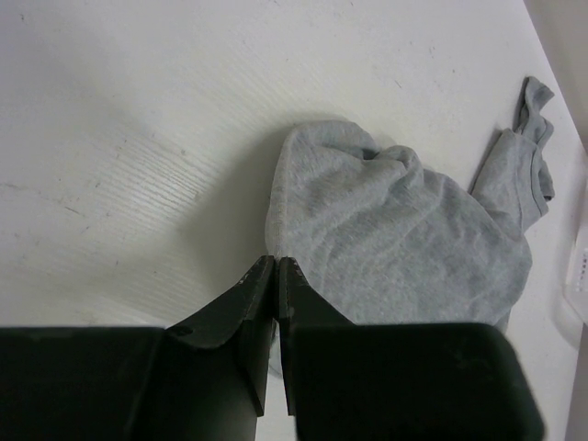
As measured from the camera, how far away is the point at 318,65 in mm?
250

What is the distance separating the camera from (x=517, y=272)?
0.375 m

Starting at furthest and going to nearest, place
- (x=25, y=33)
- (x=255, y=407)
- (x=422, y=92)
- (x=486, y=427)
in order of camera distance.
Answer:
1. (x=422, y=92)
2. (x=25, y=33)
3. (x=255, y=407)
4. (x=486, y=427)

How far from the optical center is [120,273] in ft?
0.581

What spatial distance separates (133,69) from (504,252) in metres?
0.362

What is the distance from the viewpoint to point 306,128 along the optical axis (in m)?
0.235

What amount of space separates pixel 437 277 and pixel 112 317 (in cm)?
27.4

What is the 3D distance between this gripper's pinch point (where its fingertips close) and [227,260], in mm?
71

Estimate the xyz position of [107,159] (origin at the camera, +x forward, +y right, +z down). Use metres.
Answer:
(0.171, -0.086, -0.032)

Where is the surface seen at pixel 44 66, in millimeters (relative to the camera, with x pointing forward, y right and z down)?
(155, -106, -69)

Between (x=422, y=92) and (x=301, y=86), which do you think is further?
(x=422, y=92)

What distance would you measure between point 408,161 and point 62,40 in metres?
0.236

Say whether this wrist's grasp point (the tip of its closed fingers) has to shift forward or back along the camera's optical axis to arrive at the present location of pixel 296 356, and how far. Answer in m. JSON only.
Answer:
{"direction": "back", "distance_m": 0.111}

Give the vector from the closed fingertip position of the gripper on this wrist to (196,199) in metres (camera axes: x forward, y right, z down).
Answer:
(0.050, -0.046, -0.031)

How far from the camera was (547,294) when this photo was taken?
1.843ft

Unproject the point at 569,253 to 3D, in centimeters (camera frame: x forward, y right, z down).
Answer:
(62.0, 49.3, 4.8)

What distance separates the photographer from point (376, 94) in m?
0.290

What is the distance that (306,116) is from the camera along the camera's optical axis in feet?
0.805

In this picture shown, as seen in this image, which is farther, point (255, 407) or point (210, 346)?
point (255, 407)

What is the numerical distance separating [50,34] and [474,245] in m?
0.356

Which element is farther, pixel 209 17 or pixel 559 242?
pixel 559 242

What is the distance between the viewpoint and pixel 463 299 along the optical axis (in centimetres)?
35.3

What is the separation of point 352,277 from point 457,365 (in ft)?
0.786

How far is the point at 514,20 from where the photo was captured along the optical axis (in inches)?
17.65

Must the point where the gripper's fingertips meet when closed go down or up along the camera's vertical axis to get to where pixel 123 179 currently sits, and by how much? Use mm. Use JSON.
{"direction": "up", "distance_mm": 39}

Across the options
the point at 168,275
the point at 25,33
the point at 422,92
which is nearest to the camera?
the point at 25,33

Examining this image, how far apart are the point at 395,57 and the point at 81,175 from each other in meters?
0.263
